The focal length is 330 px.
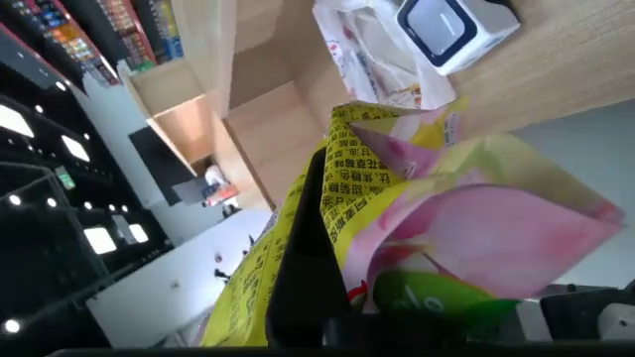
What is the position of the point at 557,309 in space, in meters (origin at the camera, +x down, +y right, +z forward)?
(0.182, 0.327, 0.432)

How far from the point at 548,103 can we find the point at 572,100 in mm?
27

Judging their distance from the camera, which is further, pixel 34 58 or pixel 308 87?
pixel 34 58

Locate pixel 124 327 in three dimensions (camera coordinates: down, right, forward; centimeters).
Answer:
(225.8, -283.6, 474.0)

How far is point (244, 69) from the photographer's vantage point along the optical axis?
0.945 m

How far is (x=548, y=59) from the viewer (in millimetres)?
372

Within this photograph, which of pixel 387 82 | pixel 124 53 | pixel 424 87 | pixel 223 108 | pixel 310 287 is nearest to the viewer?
pixel 310 287

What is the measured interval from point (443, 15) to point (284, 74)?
656 millimetres

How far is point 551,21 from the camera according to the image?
35.3cm

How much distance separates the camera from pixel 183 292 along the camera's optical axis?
4.979 metres

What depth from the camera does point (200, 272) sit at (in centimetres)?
500.3

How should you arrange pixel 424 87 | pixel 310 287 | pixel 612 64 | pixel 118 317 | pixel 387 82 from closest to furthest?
1. pixel 310 287
2. pixel 612 64
3. pixel 424 87
4. pixel 387 82
5. pixel 118 317

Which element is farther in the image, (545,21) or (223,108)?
(223,108)

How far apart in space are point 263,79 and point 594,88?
79.2 centimetres

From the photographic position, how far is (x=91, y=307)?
15.263 feet

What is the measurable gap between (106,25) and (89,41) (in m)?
0.198

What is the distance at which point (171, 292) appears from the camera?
4962 mm

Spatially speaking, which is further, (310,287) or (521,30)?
(521,30)

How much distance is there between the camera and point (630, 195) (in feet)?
3.159

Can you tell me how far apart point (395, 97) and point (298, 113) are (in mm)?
448

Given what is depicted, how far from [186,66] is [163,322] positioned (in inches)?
199.00

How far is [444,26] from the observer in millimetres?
396

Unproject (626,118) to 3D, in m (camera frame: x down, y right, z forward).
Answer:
(-0.163, 0.884, 0.908)
